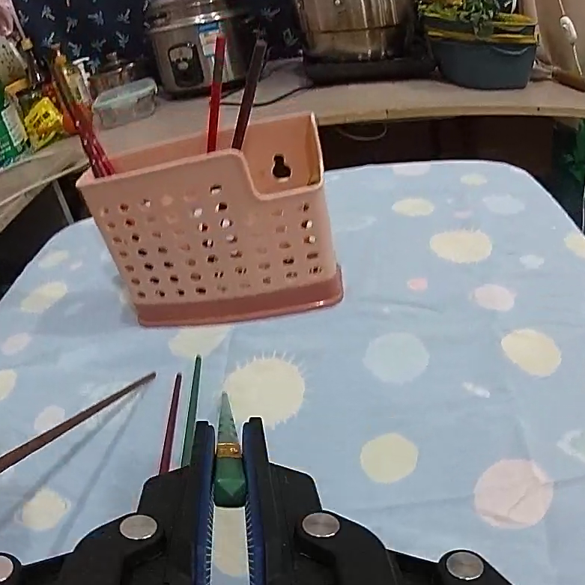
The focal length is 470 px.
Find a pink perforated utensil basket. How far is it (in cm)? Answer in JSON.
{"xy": [225, 236], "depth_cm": 34.6}
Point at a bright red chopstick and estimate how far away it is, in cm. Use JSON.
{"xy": [220, 43], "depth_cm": 32.0}
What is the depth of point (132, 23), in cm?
113.9
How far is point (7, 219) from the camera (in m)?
0.615
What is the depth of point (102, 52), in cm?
121.4
